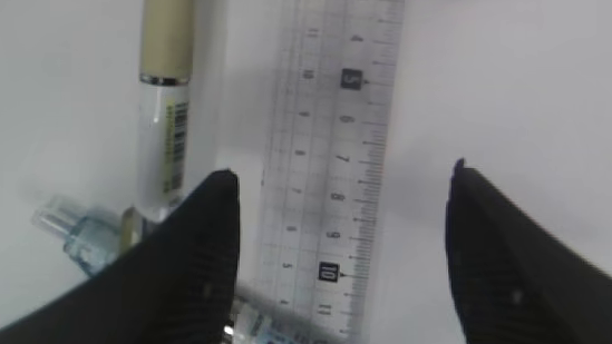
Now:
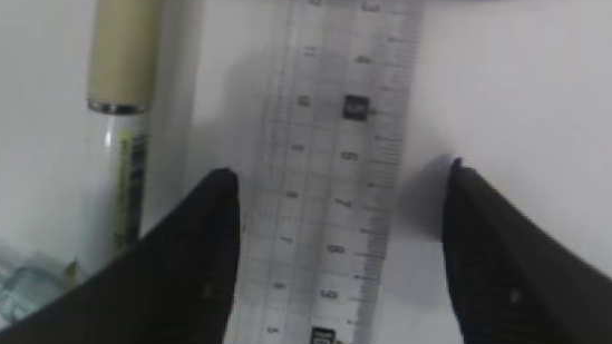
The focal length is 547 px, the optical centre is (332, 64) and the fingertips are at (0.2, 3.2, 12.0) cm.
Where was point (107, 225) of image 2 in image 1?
[157, 176]
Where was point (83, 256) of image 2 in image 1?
[138, 202]
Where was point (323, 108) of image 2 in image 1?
[325, 80]
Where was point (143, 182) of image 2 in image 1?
[184, 141]
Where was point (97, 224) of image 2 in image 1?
[149, 174]
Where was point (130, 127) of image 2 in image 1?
[174, 96]
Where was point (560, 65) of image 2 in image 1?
[528, 43]
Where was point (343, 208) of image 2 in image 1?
[342, 162]
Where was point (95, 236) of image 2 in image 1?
[147, 185]
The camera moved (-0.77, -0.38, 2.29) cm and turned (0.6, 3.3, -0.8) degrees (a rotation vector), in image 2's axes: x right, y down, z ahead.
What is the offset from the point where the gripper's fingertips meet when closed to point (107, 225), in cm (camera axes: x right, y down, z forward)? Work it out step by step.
Match in image 1: (157, 176)
Lens distortion: small
Corrected for the turn = (157, 176) rotated by (-0.6, -3.3, 0.8) degrees = (120, 182)
Shift in y = 182 − 225 = -43 px
Pixels from centre = 182 − 64 = 118 px
Depth = (focal length × move down − pixels from centre × move ahead) / shift = (547 × (-0.38) − 118 × 2.29) / (-43) = (-207.86 − 270.22) / (-43) = -478.08 / (-43) = 11.1 cm
Right of the camera = (x − centre x) × depth / focal length = (107 − 332) × 11.1 / 547 = -4.6 cm
Down from the camera = (y − centre y) × depth / focal length = (225 − 64) × 11.1 / 547 = 3.3 cm
From the fingertips = (right, down, depth) − fingertips = (-4.6, 3.3, 11.1) − (0.2, 3.2, 12.0) = (-4.8, 0.1, -0.9) cm
Between the fingers? maybe
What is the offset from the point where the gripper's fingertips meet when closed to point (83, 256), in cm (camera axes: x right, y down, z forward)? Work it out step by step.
Match in image 1: (138, 202)
Lens distortion: small
Corrected for the turn = (138, 202) rotated by (-0.6, -3.3, 0.8) degrees = (99, 208)
Shift in y = 208 − 256 = -48 px
Pixels from centre = 208 − 64 = 144 px
Depth = (focal length × move down − pixels from centre × move ahead) / shift = (547 × (-0.38) − 144 × 2.29) / (-48) = (-207.86 − 329.76) / (-48) = -537.62 / (-48) = 11.2 cm
Right of the camera = (x − centre x) × depth / focal length = (83 − 332) × 11.2 / 547 = -5.1 cm
Down from the camera = (y − centre y) × depth / focal length = (256 − 64) × 11.2 / 547 = 3.9 cm
From the fingertips = (right, down, depth) − fingertips = (-5.1, 3.9, 11.2) − (0.2, 3.2, 12.0) = (-5.3, 0.7, -0.8) cm
Between the fingers? no
